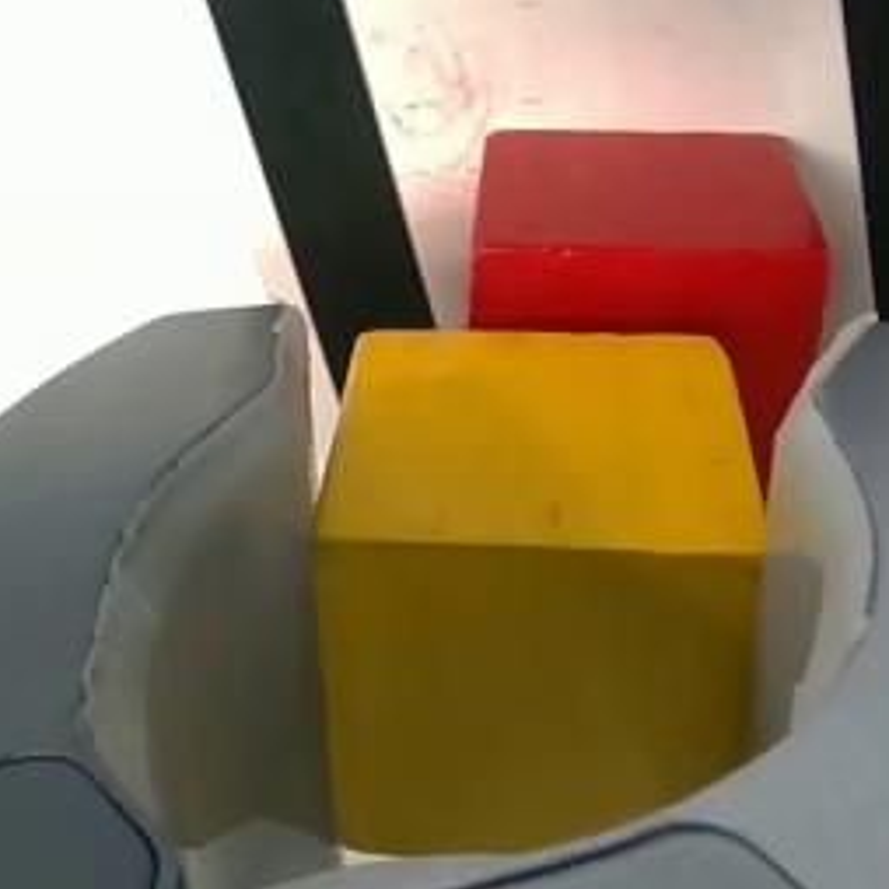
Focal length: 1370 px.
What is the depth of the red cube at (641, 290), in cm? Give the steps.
Actual size ~ 3.9 cm
Opposite edges: (474, 270), (825, 313)
Apparent size = sqrt((825 - 474)**2 + (313 - 270)**2) = 354 px
Depth = focal length * actual size / apparent size = 1370 * 3.9 / 354 = 15.1 cm
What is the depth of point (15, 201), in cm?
20.3
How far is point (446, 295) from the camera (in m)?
0.202
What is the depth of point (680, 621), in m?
0.117
